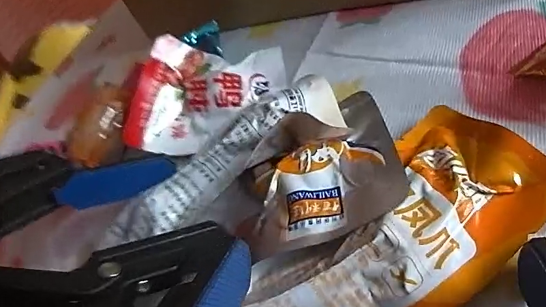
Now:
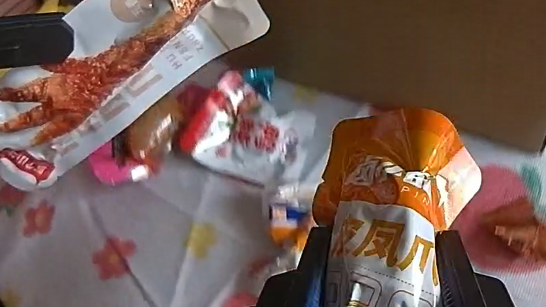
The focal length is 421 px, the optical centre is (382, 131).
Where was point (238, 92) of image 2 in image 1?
[176, 55]
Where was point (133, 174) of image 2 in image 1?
hidden
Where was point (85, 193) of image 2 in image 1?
[50, 230]
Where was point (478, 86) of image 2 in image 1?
out of view
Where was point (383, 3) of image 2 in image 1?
out of view
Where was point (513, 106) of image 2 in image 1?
out of view
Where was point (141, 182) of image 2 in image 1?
hidden
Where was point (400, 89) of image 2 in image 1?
out of view
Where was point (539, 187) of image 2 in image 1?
out of view
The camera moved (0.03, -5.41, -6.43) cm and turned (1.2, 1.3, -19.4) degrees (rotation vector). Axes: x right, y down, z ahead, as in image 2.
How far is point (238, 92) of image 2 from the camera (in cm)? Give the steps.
Match in image 1: (176, 55)
Lens distortion: too large to triangulate
Estimated depth ≈ 28.8 cm
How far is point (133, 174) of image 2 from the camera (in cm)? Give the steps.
Match in image 1: hidden, so can't triangulate
Estimated depth ≈ 25.0 cm
